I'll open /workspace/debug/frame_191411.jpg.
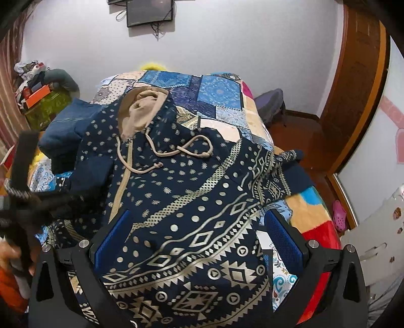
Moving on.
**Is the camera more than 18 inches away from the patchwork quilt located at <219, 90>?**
Yep

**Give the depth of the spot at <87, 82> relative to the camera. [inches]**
45 inches

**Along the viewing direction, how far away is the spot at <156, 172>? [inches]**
11 inches

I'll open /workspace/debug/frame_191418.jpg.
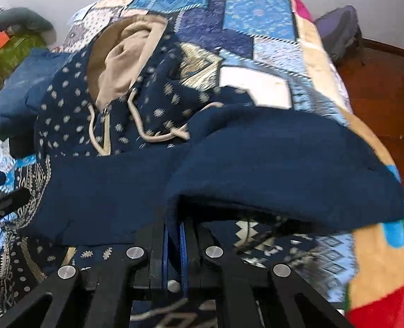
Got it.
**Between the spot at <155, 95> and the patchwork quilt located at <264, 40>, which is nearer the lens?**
The spot at <155, 95>

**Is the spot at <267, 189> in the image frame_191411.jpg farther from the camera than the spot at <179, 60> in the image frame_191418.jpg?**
Nope

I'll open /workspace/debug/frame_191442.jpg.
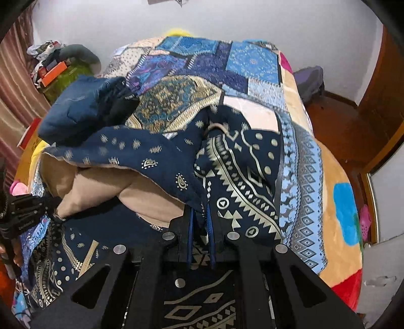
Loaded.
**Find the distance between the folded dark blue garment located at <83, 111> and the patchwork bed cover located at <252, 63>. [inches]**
21 inches

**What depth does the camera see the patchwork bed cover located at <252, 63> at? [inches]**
18 inches

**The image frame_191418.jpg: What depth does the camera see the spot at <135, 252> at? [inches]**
3 inches

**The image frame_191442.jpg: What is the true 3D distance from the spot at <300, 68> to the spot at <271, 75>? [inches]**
42 inches

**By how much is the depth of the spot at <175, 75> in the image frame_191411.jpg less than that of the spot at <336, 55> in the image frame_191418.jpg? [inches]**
13 inches

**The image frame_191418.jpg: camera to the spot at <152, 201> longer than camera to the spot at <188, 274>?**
Yep

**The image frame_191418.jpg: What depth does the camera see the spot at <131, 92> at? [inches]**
11 inches

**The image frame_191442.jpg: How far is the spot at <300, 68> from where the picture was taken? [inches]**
39 inches

